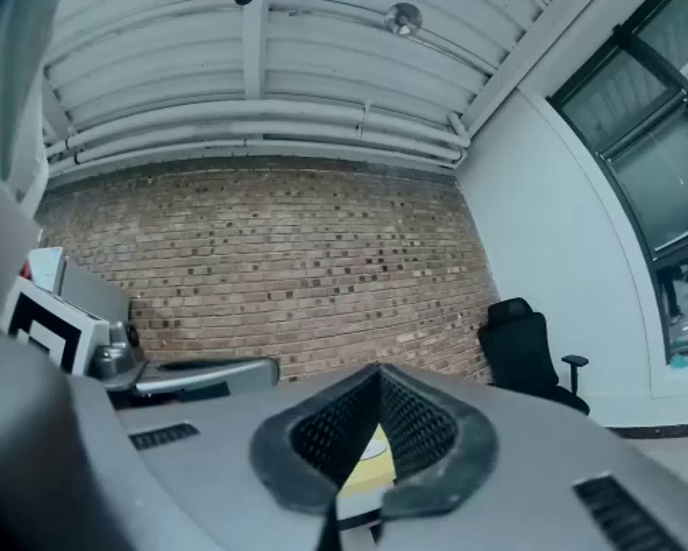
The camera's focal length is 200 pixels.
In the real scene, the spot at pixel (225, 135) and the spot at pixel (376, 396) are separated by 180 centimetres, point to point.
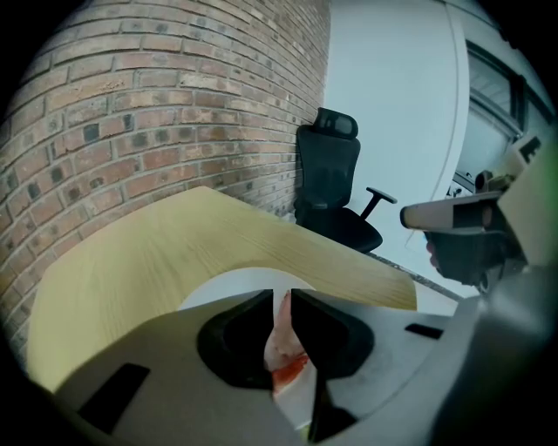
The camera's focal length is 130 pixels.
In the real scene, the spot at pixel (211, 184) and the spot at pixel (314, 202) are separated by 43 centimetres, point to point.
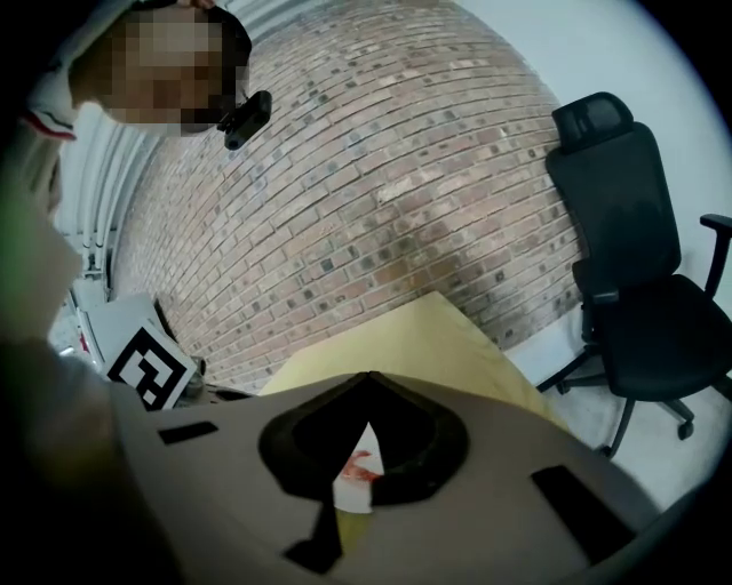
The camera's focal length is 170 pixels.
In the real scene, the spot at pixel (240, 283) and the spot at pixel (320, 295) are separated by 38 centimetres, point to point.
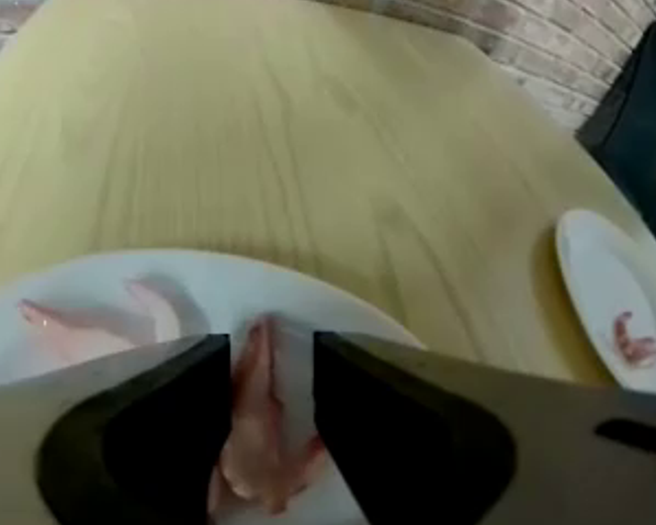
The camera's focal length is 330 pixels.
In the real scene, the spot at pixel (330, 161) and the spot at pixel (93, 385) are separated by 17 centimetres, point to point.
